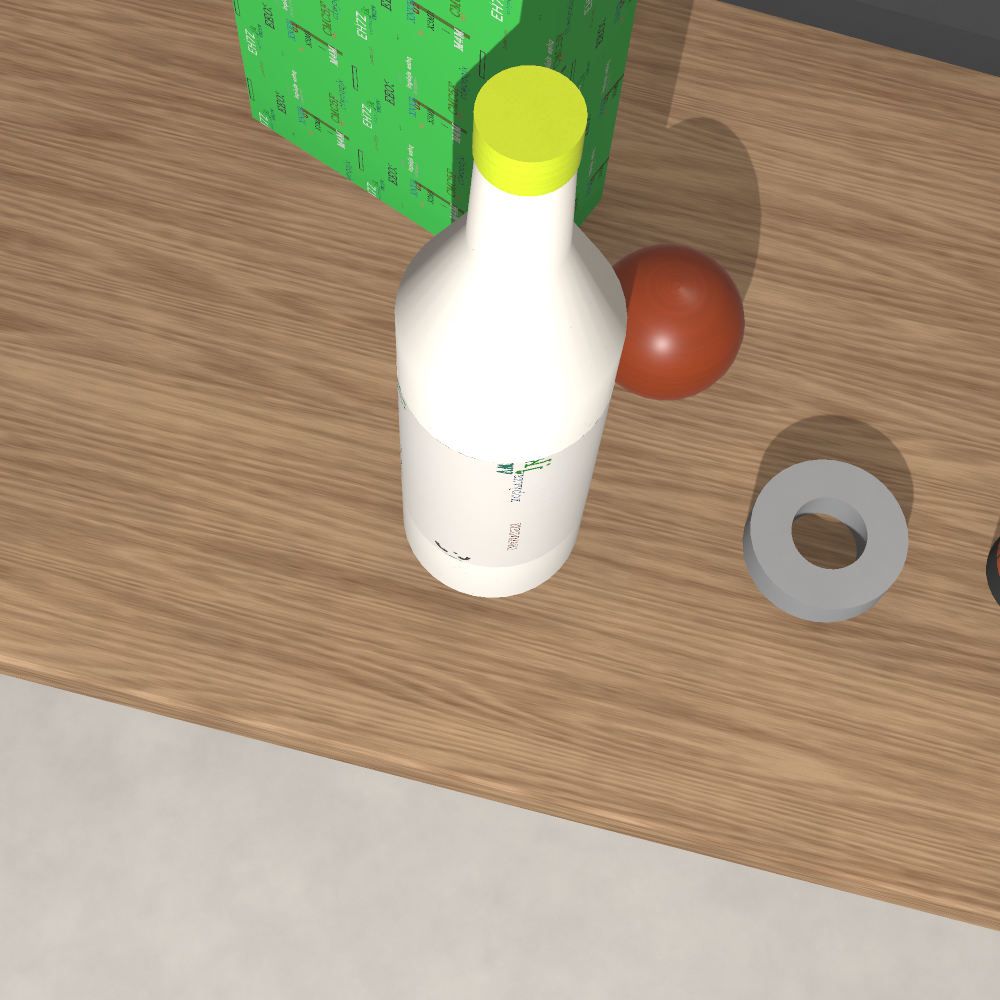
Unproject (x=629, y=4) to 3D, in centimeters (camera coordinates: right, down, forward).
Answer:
(4.9, -18.7, 64.3)

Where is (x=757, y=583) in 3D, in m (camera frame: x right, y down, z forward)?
(0.109, 0.035, 0.718)

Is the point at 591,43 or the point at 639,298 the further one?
the point at 639,298

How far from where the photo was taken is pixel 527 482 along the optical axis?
0.59 metres

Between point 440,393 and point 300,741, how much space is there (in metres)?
0.21

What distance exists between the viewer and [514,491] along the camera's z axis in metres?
0.60

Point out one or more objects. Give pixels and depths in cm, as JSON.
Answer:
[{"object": "bottle", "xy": [507, 351], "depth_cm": 52.1}, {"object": "ball", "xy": [677, 322], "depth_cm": 69.3}]

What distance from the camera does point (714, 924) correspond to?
1.35 m

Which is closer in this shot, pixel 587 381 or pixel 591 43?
pixel 587 381

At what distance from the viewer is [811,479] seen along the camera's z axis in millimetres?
719

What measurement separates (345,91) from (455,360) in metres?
0.23

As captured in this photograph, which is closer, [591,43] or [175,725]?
[591,43]

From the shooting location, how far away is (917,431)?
0.75m

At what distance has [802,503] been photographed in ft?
2.35

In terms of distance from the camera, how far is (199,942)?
1329 millimetres

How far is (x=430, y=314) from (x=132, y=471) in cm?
24.5

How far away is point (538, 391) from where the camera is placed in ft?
1.75

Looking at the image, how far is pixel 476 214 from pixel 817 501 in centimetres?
28.9
